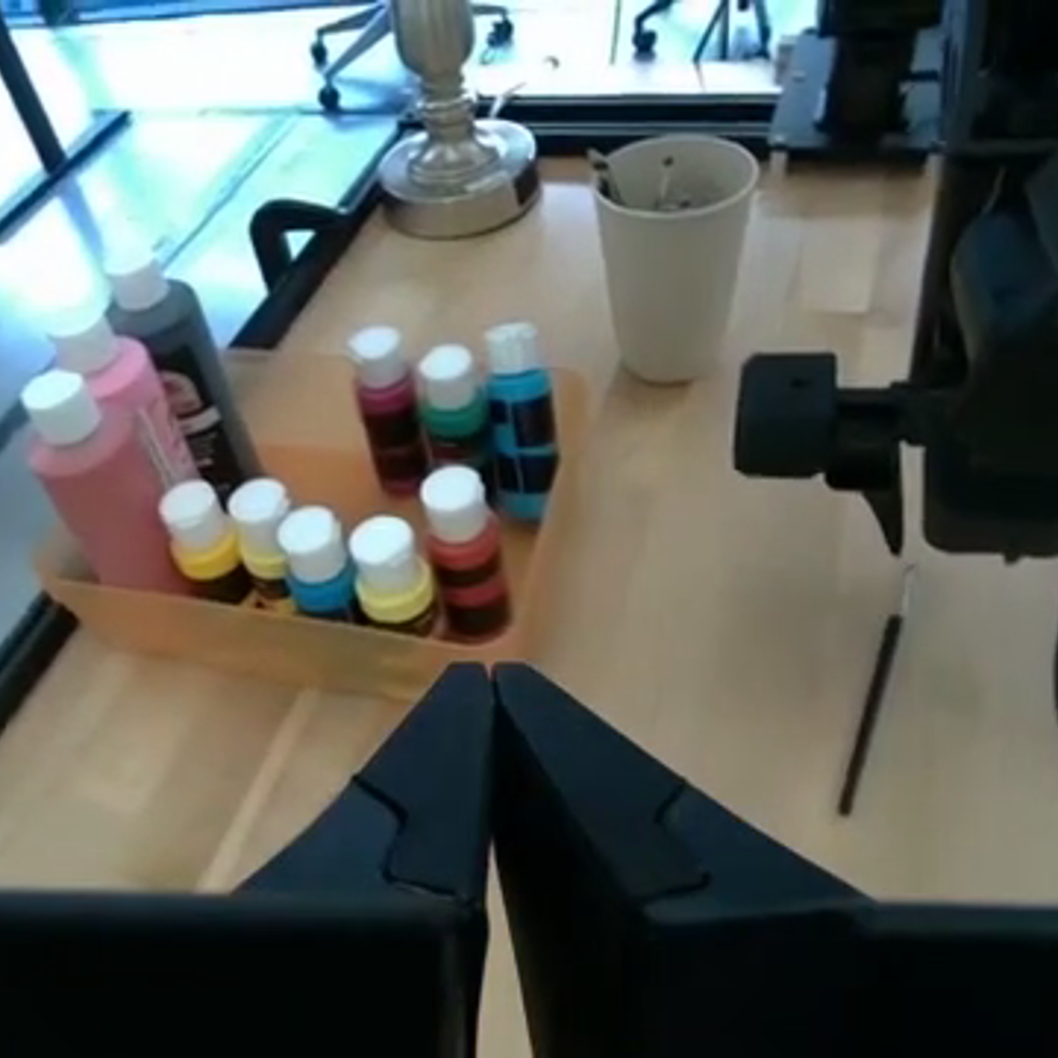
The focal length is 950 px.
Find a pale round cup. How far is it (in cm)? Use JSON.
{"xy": [674, 254], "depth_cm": 50.2}
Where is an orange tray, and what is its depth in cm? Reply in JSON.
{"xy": [283, 630], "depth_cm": 42.9}
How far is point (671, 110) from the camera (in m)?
0.785
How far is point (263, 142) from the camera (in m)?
2.868
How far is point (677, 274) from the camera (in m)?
0.513
